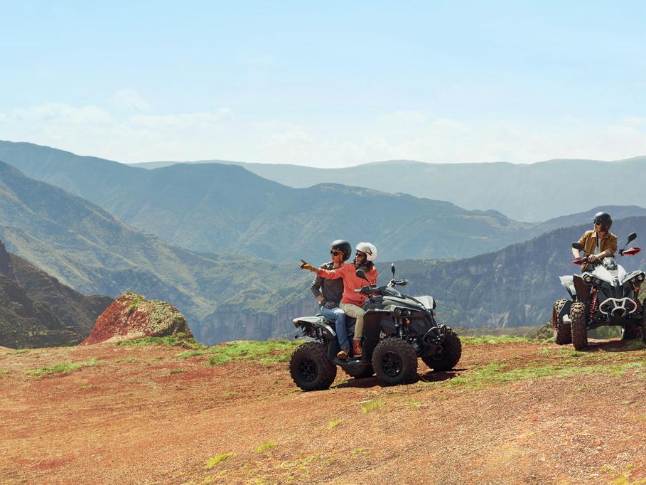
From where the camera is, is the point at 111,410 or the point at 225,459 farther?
the point at 111,410

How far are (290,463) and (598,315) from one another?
8.70 meters

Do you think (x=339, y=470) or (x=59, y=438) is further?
(x=59, y=438)

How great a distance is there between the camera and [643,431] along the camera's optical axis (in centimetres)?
837

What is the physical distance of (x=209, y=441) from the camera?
11.7 meters

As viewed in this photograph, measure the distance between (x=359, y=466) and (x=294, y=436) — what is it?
193 cm

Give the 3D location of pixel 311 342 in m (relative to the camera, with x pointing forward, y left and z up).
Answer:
(14.94, 0.22, -1.94)

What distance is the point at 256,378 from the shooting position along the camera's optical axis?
19.1m

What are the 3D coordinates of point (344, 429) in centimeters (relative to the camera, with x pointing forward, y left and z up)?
(1073, -30, -260)

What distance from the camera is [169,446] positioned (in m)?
12.0

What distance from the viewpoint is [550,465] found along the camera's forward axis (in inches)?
316

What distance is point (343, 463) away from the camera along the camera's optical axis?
9349mm

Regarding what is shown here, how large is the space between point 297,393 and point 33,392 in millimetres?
8591

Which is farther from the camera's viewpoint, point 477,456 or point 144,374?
point 144,374

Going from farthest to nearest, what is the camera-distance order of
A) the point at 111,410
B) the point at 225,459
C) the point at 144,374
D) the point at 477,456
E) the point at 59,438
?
1. the point at 144,374
2. the point at 111,410
3. the point at 59,438
4. the point at 225,459
5. the point at 477,456

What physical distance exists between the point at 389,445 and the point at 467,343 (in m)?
12.2

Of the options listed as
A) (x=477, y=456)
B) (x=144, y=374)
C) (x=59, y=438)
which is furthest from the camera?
(x=144, y=374)

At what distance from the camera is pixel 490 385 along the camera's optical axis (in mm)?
12242

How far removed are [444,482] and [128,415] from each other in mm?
9589

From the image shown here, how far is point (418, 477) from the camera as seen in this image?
8402 millimetres

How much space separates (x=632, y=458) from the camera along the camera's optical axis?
7.78 metres

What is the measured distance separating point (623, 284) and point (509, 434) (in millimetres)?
7657

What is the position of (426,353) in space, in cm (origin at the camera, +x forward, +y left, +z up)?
(1431, -193, -207)
